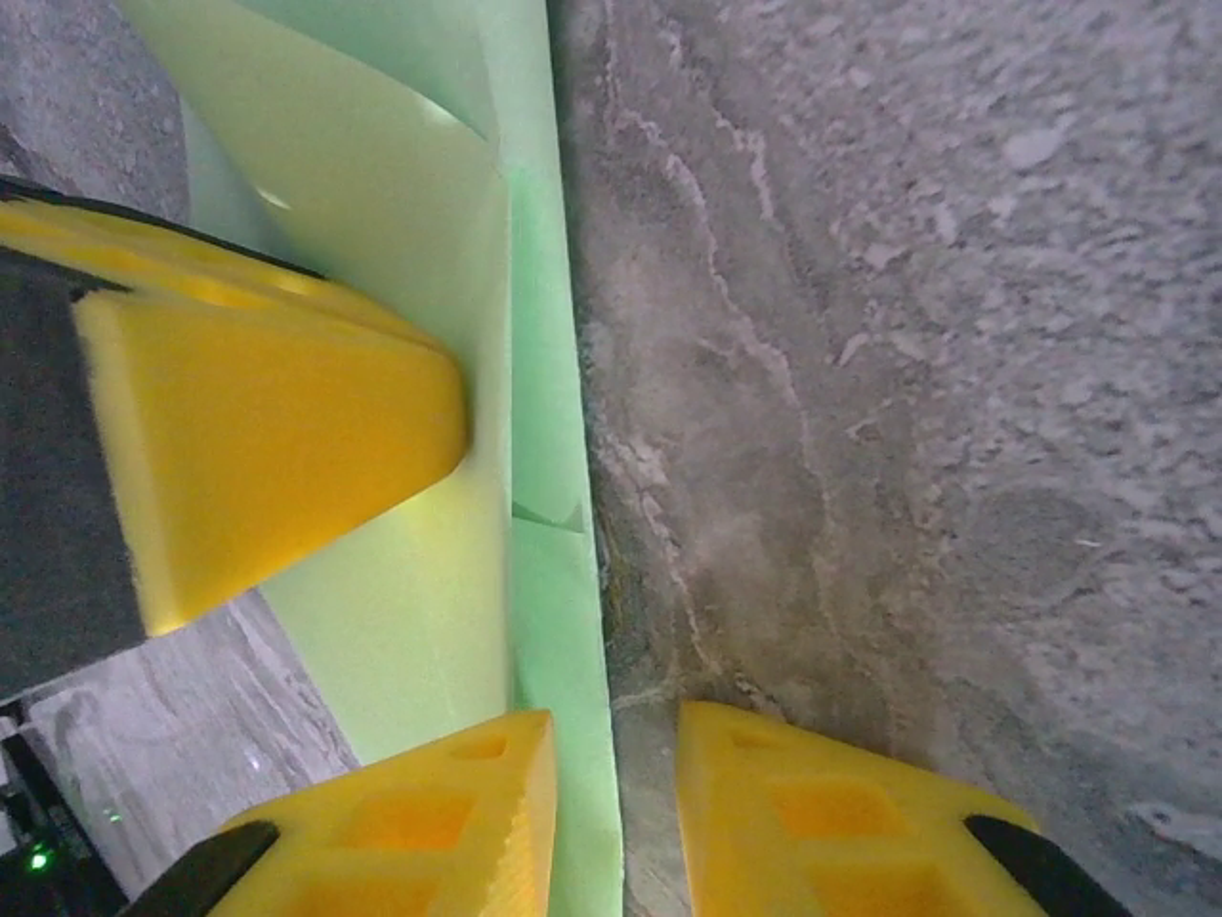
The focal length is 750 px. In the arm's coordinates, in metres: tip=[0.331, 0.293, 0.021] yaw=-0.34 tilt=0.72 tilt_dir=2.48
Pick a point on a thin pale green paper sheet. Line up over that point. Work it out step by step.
Thin pale green paper sheet: at (379, 191)
Going straight down, the gripper lands at: (650, 720)
Error right in the image ≈ -0.038 m
Error up in the image ≈ 0.068 m
Image right, in the arm's axes = (cos(yaw), sin(yaw)) = (cos(-0.34), sin(-0.34)) = (0.943, -0.333)
Image up, in the arm's axes = (-sin(yaw), cos(yaw)) = (0.333, 0.943)
Move = error right × image right + error up × image up = -0.038 × (0.943, -0.333) + 0.068 × (0.333, 0.943) = (-0.013, 0.077) m
Target = tip + move = (0.331, 0.293) + (-0.013, 0.077) = (0.318, 0.370) m
Length of the move = √((-0.013)² + 0.077²) = 0.078 m
Lined up already (within 0.02 m)? 0.078 ≥ 0.02, so no
